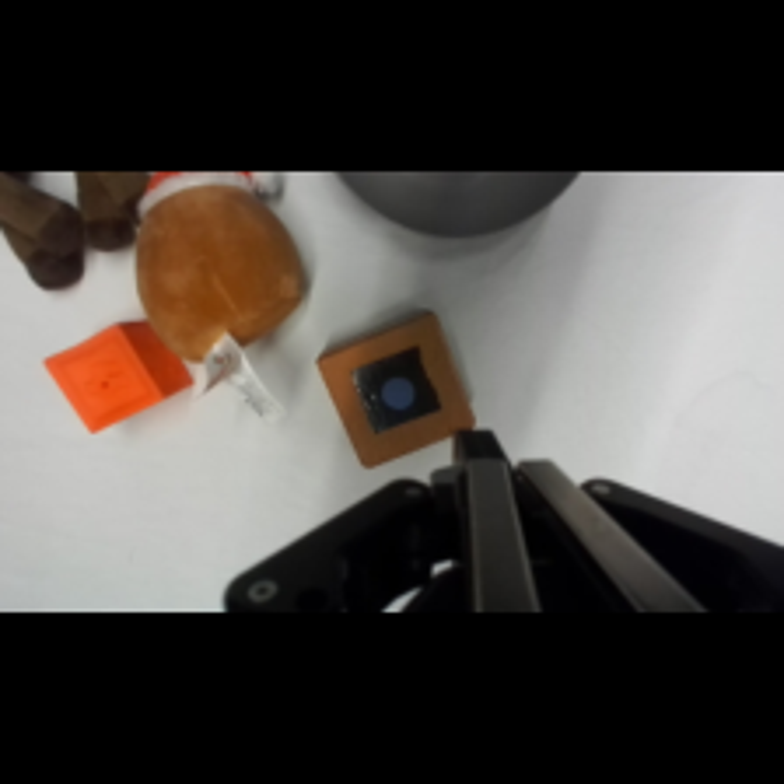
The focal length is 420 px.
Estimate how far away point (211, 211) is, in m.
0.24
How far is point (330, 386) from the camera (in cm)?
29.6
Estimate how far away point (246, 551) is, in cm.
36.4
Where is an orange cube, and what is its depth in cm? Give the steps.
Location: (124, 372)
Edge pixels: (100, 333), (139, 412)
Size in pixels = √((139 - 100)² + (412 - 333)²) = 88 px
Actual size ≈ 5.5 cm
Depth = focal length · actual size / size in pixels = 420 · 5.5 / 88 = 26.2 cm
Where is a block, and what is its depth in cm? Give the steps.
Location: (397, 393)
Edge pixels: (342, 414), (452, 370)
Size in pixels = √((452 - 342)² + (414 - 370)²) = 118 px
Actual size ≈ 8.4 cm
Depth = focal length · actual size / size in pixels = 420 · 8.4 / 118 = 29.9 cm
